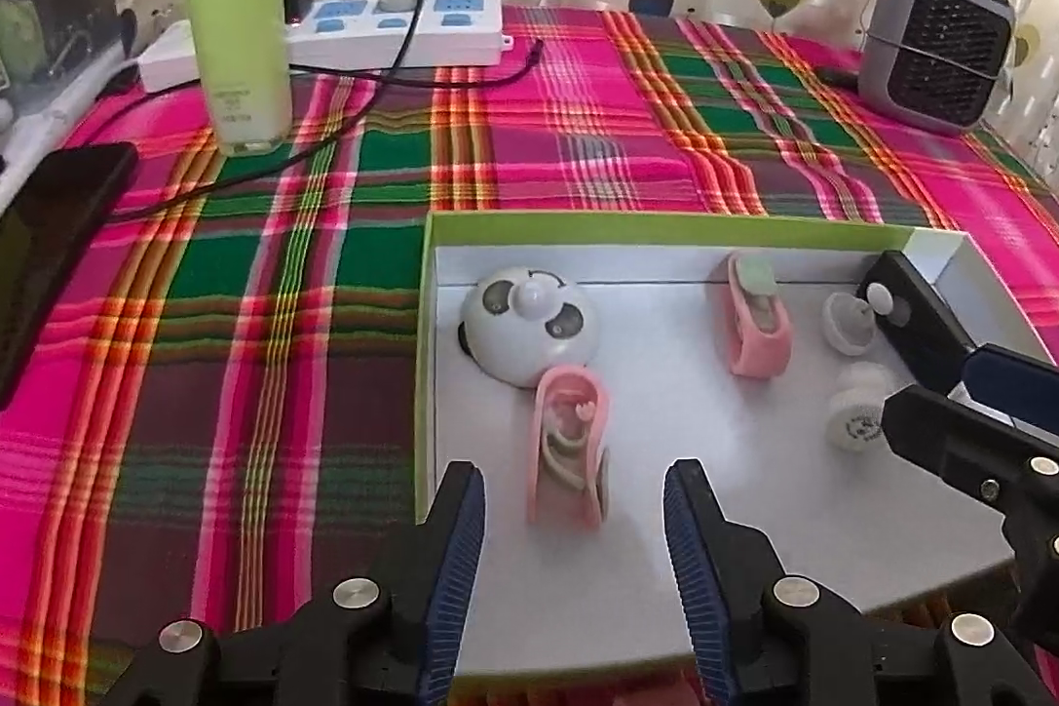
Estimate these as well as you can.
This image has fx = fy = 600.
Scanning the photo bottom row first and moving up, which gets encountered later, the pink clip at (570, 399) or the white power strip?
Answer: the white power strip
To touch the white power strip, would the camera have to travel farther than the pink clip is from it?
Answer: yes
If a lamp at the camera lit two equally pale objects, which would get more light, the white power strip or the pink clip?
Answer: the pink clip
